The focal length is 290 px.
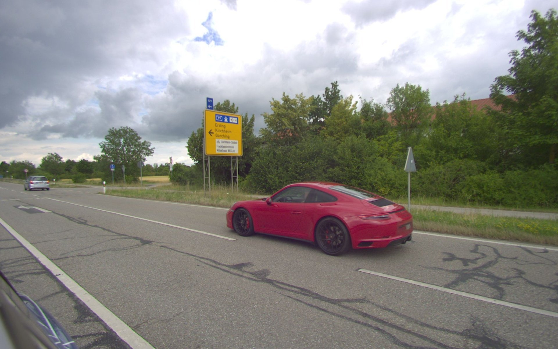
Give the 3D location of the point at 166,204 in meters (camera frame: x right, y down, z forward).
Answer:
(-5.37, 1.50, 14.46)

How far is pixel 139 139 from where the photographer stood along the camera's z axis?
45951 mm

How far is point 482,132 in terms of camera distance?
617 inches

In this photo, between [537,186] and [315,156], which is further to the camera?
[315,156]

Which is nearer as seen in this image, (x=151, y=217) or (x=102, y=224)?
(x=102, y=224)

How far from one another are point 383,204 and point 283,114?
18555 mm

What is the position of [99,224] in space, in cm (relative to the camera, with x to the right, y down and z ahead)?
(-525, 147, 871)

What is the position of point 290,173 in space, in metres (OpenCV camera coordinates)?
(1.05, -0.02, 19.33)

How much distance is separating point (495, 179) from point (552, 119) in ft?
9.83

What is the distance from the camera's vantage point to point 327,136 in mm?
22345

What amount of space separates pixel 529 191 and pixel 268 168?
1439cm

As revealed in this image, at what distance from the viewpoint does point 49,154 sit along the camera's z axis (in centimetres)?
6601

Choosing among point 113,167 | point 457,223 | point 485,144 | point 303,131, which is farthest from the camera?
point 113,167

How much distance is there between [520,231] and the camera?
20.6 ft

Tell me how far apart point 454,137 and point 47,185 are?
35322 millimetres

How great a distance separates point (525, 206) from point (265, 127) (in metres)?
17.0

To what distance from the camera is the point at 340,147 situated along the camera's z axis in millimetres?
17708

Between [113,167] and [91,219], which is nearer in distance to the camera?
[91,219]

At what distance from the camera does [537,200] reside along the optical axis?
38.4 feet

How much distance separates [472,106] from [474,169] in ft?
15.3

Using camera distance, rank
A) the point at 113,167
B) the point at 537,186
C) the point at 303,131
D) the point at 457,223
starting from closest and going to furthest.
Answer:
the point at 457,223
the point at 537,186
the point at 303,131
the point at 113,167

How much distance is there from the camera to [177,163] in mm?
34742

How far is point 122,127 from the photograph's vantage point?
4459 centimetres
